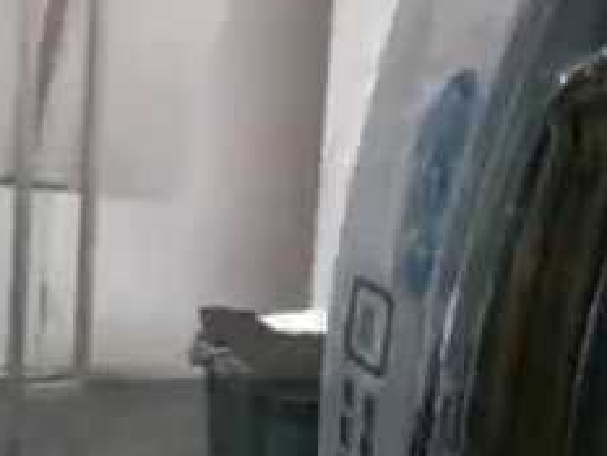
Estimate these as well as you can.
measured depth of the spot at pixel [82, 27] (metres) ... 1.4
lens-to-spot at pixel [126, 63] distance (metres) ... 1.4
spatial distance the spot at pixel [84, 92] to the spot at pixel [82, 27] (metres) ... 0.1
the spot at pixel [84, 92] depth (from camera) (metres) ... 1.4
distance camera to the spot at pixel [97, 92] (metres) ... 1.4
